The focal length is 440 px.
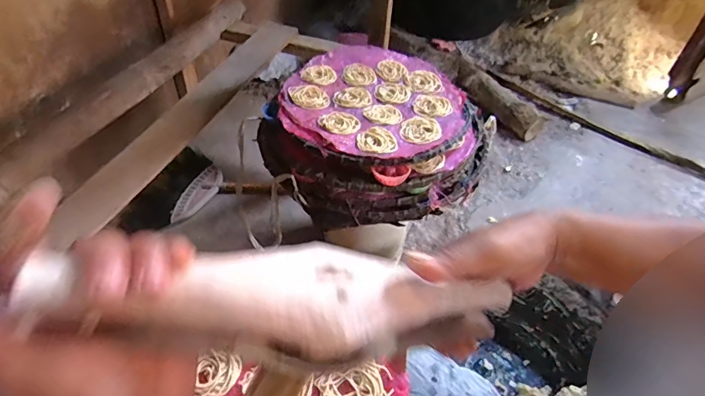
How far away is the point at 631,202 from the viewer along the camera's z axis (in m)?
1.231

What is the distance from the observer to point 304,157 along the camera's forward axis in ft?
2.509

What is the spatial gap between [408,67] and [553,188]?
616mm

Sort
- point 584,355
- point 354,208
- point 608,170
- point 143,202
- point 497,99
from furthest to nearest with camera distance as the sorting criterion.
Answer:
point 497,99, point 608,170, point 143,202, point 584,355, point 354,208

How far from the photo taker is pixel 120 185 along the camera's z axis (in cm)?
72.5

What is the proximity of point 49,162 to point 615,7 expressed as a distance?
213.9cm

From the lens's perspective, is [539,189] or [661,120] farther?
[661,120]

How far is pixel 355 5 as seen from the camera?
2.021 m

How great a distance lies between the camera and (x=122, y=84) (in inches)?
36.79

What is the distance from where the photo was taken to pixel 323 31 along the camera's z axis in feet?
5.617

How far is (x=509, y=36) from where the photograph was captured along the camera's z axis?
1.790 metres

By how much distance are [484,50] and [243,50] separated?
112.6 cm

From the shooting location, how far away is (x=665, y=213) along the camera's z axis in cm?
122.7

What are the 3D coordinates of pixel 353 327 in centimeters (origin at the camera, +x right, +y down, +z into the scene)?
(0.1, 7.0, 23.5)

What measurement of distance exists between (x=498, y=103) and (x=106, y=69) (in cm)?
120.2

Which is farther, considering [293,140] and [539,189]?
[539,189]

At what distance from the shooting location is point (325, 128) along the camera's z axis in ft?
2.479

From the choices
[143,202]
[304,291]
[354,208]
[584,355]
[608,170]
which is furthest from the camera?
[608,170]

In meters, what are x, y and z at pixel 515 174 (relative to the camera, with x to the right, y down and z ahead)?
(0.503, -0.072, 1.339)

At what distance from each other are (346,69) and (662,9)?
163.1cm

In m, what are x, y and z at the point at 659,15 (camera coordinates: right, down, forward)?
(1.259, -0.745, 1.781)

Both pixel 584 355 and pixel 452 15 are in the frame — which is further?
pixel 452 15

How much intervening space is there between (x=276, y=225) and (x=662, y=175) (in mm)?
1190
